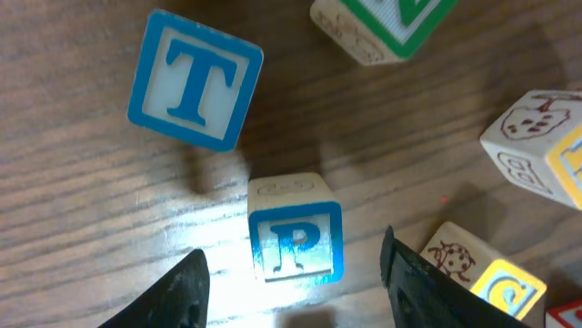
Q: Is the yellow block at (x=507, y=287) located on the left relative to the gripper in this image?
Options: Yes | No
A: No
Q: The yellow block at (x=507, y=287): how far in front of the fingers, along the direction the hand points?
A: 1.0 cm.
